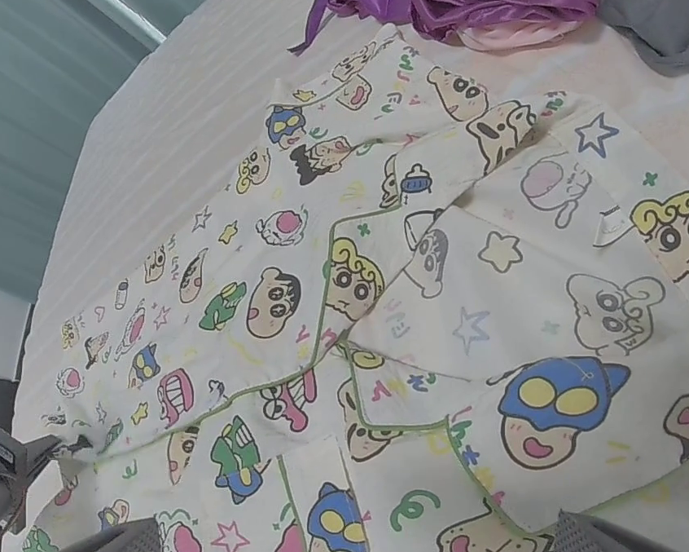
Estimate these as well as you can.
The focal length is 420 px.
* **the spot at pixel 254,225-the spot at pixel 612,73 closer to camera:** the spot at pixel 612,73
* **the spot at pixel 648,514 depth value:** 125 mm
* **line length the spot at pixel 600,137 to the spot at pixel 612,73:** 69 mm
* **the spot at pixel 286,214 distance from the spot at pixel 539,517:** 269 mm
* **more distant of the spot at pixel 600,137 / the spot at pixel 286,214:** the spot at pixel 286,214
